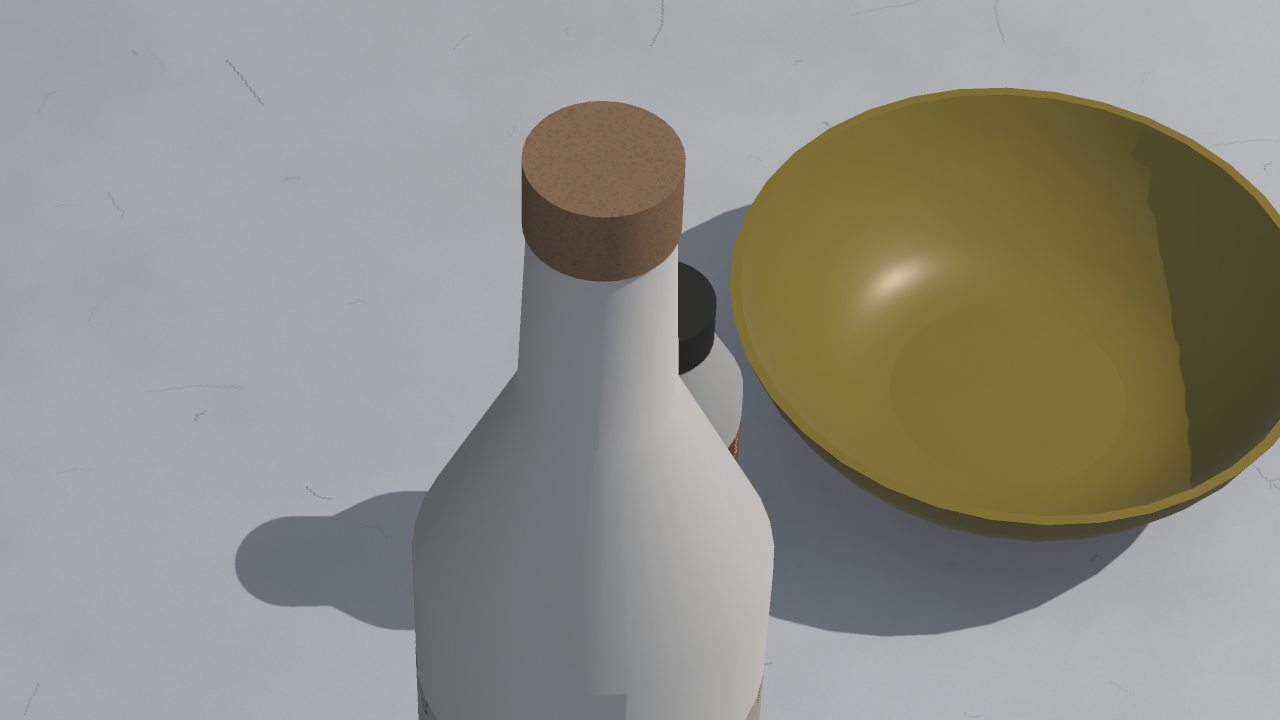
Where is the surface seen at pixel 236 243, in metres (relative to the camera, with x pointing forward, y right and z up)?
(0.980, -0.124, 0.036)

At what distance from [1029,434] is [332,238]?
0.22m

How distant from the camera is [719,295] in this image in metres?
0.97

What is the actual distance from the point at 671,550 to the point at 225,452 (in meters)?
0.32

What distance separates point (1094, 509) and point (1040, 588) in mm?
28

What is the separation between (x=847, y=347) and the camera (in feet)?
3.11

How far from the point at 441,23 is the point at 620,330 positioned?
465mm

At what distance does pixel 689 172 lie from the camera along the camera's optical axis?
1.01 metres

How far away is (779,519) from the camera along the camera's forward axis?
915mm

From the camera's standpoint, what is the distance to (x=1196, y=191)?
0.95m

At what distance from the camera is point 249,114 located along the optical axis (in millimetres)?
1017

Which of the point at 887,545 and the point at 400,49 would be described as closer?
the point at 887,545

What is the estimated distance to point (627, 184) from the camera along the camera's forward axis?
58.0cm

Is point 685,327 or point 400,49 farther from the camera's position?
point 400,49

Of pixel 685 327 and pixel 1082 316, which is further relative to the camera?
pixel 1082 316

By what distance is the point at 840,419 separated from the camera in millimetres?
926

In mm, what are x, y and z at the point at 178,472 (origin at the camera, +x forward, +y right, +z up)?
(920, -133, -32)
